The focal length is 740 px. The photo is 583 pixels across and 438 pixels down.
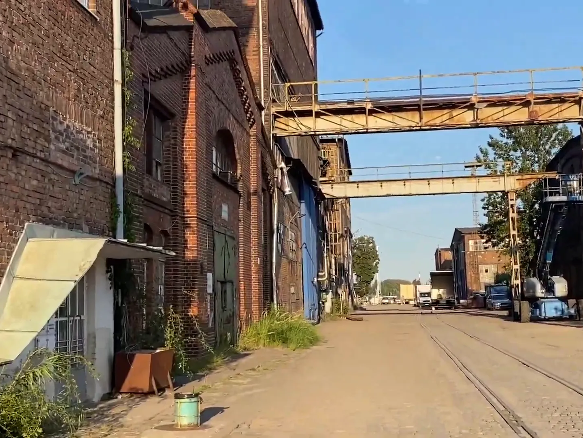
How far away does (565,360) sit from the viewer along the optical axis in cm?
1679

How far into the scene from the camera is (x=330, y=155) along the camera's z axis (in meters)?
60.6

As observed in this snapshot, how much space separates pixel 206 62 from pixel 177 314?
19.3 feet

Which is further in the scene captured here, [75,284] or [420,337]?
[420,337]

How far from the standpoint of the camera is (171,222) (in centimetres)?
1532

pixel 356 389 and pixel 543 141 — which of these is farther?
pixel 543 141

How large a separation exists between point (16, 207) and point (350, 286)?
199ft

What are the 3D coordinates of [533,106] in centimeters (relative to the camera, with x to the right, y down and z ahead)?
(895, -417, 2716)

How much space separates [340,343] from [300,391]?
11.4m

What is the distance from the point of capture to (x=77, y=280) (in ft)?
27.0

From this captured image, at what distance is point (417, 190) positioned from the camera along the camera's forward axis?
39.3 meters

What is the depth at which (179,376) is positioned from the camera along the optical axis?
13.6 meters

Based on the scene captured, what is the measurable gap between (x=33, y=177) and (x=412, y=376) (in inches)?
323

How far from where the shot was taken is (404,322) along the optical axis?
3852 cm

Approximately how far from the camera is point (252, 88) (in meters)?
22.3

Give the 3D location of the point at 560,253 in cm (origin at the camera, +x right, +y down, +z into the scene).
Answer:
(1511, 192, 4115)

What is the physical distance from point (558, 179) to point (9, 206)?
38.2 m

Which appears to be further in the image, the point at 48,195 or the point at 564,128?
the point at 564,128

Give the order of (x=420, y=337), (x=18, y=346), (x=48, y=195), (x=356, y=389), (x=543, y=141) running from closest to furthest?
(x=18, y=346) → (x=48, y=195) → (x=356, y=389) → (x=420, y=337) → (x=543, y=141)

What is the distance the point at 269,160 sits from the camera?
25.6 metres

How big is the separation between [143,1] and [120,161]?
7062 millimetres

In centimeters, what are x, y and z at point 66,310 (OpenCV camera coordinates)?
(-301, 122, 992)

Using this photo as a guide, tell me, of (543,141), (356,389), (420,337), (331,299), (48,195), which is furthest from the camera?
(543,141)
